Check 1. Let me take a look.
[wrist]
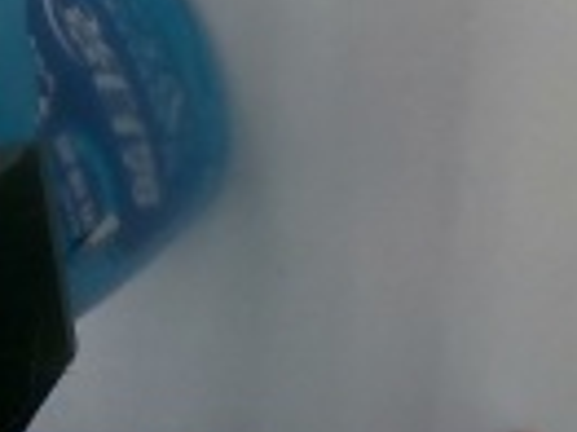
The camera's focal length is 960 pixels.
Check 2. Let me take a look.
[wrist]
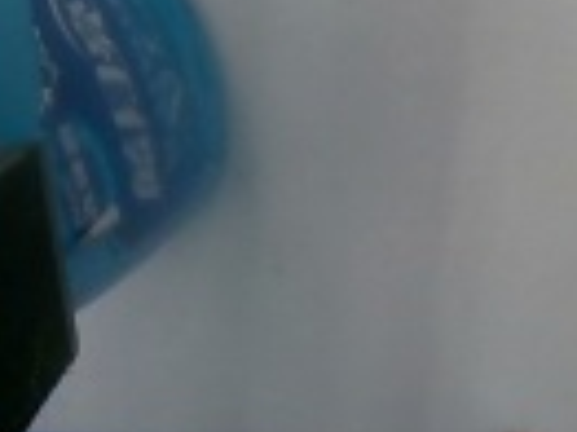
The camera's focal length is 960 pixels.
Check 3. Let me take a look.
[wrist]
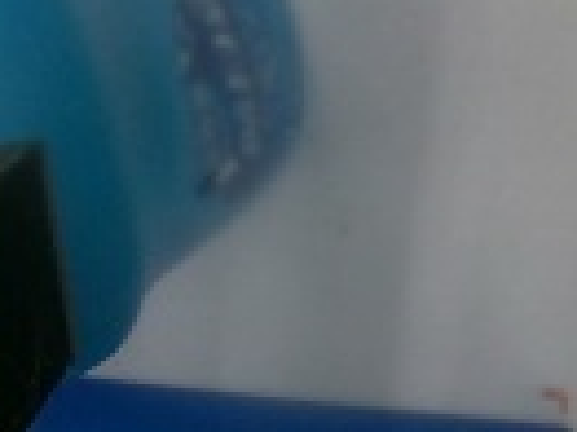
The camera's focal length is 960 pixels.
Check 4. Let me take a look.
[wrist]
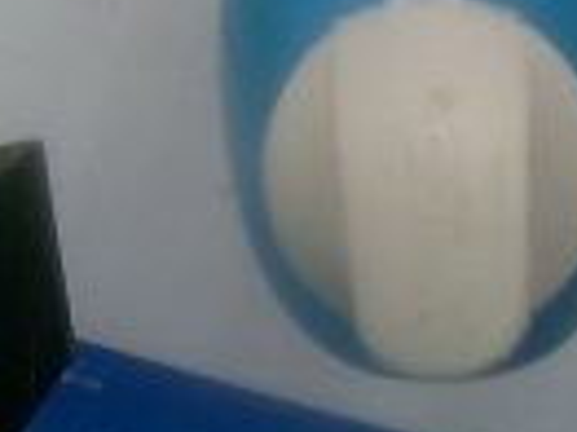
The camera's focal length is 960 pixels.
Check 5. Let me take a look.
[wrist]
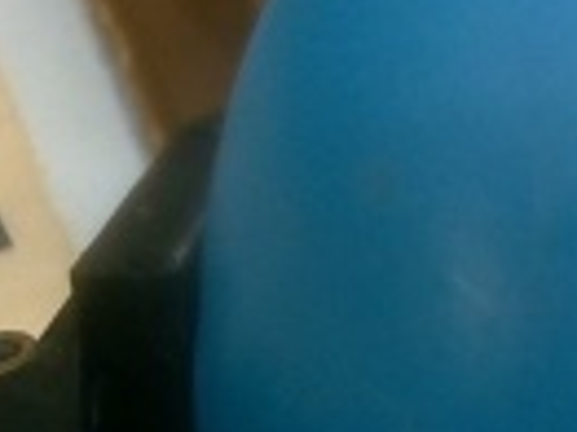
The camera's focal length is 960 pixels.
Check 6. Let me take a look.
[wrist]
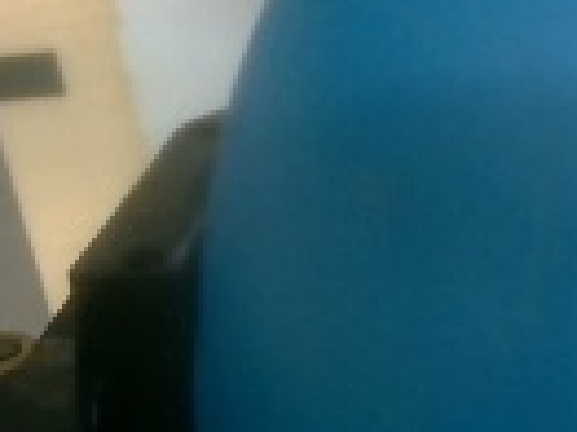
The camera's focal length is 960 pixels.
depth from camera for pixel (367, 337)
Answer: Around 6.7 cm
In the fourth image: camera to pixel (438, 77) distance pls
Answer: Around 8.5 cm
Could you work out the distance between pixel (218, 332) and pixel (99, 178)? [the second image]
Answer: Around 11.8 cm
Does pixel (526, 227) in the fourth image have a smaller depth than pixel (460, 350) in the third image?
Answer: Yes
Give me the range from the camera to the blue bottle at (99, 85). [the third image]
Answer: Around 15.9 cm
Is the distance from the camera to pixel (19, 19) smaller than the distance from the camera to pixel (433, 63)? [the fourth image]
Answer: No
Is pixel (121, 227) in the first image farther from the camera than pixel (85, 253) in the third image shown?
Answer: Yes
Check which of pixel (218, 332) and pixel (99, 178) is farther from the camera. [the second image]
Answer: Pixel (218, 332)
